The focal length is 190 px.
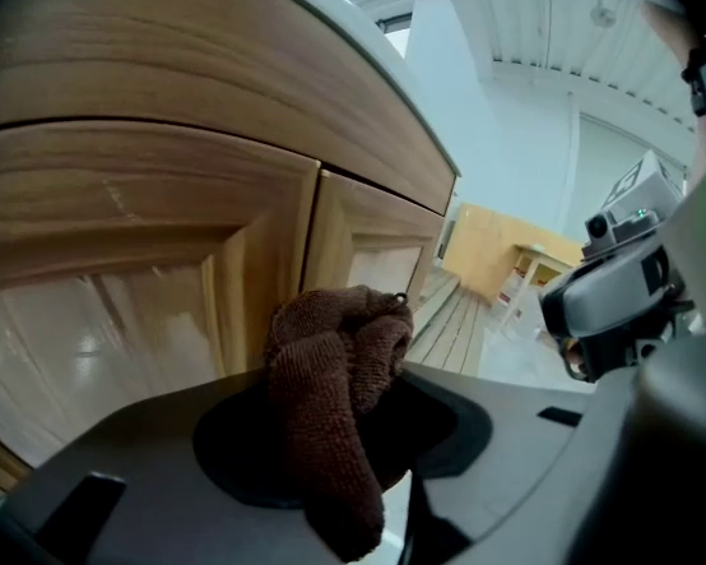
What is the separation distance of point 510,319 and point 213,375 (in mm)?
1863

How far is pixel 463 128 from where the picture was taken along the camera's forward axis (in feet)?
5.951

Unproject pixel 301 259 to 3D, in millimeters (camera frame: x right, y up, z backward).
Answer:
(-27, 12, -98)

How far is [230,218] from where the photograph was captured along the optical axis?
0.062 m

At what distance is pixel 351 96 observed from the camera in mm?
71

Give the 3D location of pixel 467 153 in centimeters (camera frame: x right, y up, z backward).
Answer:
(140.9, 152.8, -188.2)

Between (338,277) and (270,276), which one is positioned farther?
(338,277)

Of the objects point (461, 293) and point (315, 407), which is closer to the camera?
point (315, 407)

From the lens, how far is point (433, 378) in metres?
0.089

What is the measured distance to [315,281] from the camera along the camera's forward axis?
114 millimetres

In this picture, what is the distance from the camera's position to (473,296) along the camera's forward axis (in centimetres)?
176.0

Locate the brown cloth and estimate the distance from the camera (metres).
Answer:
[334,376], 0.073 metres

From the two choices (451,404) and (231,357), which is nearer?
(451,404)

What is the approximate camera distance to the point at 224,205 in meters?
0.058

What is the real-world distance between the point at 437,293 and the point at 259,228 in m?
1.452

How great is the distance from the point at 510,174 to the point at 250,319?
8.954 feet

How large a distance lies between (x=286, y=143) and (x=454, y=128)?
9.564ft

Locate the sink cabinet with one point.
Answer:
(119, 250)

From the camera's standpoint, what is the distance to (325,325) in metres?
0.092
